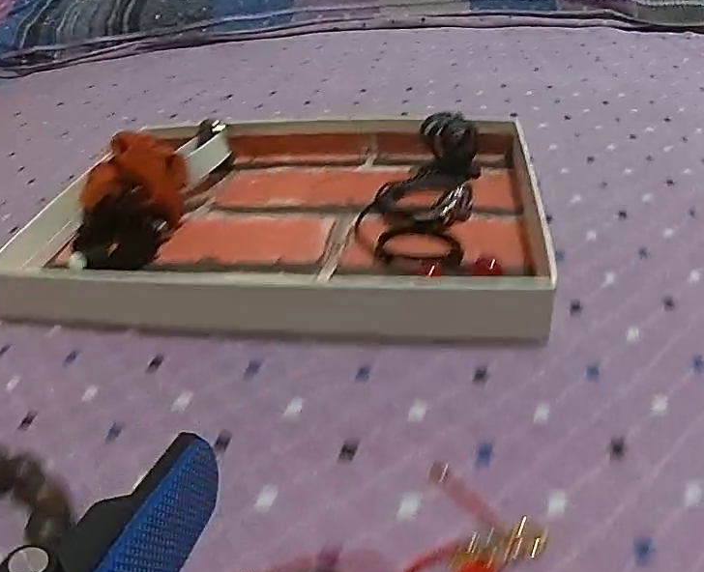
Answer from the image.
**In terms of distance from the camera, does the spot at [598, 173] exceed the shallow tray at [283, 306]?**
yes

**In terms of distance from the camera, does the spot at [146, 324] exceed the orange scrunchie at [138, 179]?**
no

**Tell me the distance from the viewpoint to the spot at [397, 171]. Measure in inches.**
18.0 inches, roughly.

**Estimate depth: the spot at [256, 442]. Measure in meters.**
The spot at [256, 442] sits about 0.238 meters away.

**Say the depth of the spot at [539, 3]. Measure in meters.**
Approximately 0.977 meters.

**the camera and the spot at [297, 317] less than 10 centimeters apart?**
no

